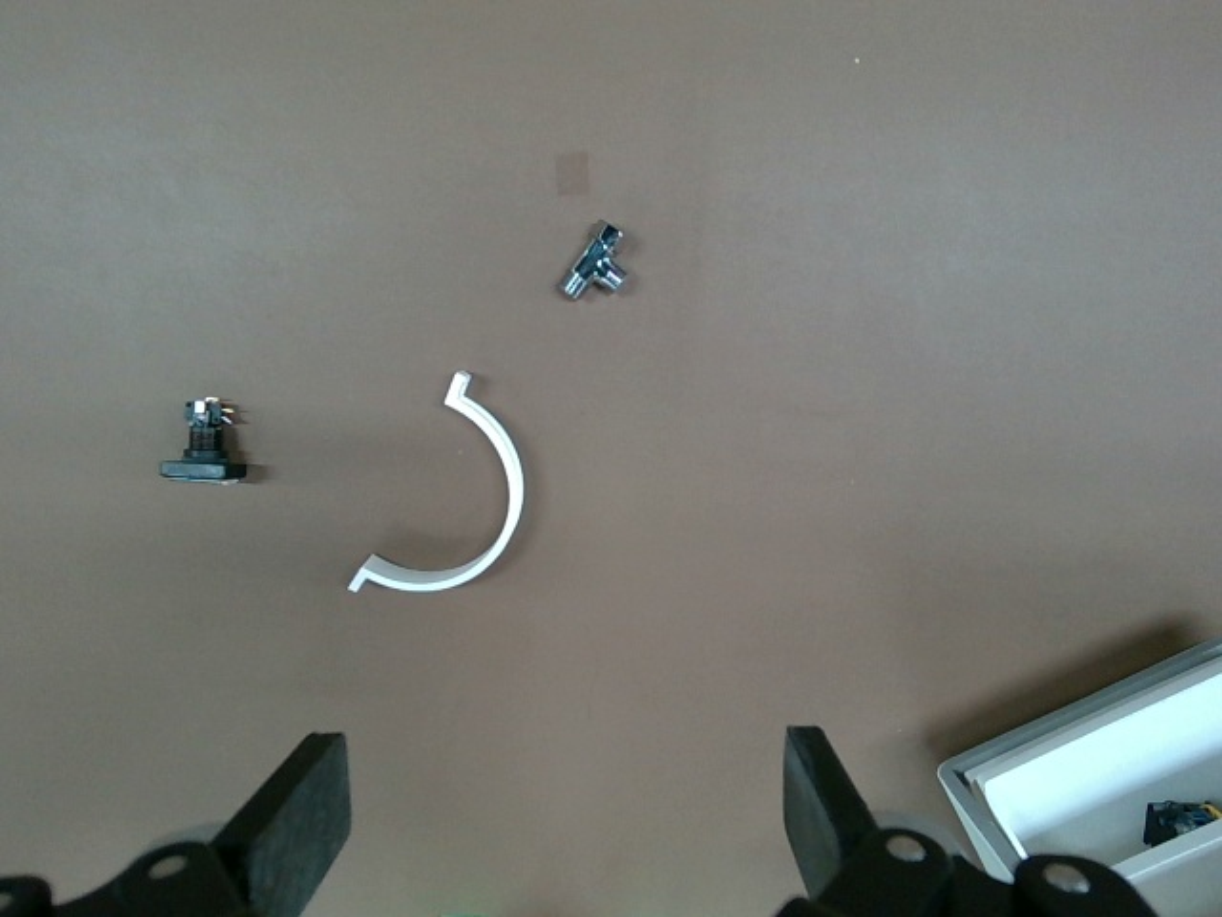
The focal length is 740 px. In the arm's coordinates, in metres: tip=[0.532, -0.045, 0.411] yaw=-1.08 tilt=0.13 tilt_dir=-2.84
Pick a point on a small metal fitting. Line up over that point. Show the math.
Small metal fitting: pixel (596, 266)
Where the gripper would land: (616, 433)
Gap right in the image ≈ -0.011 m
Gap up in the image ≈ 0.125 m
Image right, in the arm's axes = (cos(yaw), sin(yaw)) = (cos(-1.08), sin(-1.08)) = (0.471, -0.882)
Image up, in the arm's axes = (-sin(yaw), cos(yaw)) = (0.882, 0.471)
Move = gap right × image right + gap up × image up = -0.011 × (0.471, -0.882) + 0.125 × (0.882, 0.471) = (0.105, 0.069) m
Target = tip + move = (0.532, -0.045) + (0.105, 0.069) = (0.637, 0.024) m
Distance to move = √(0.105² + 0.069²) = 0.126 m
Lined up before moving (within 0.02 m)? 0.126 ≥ 0.02, so no
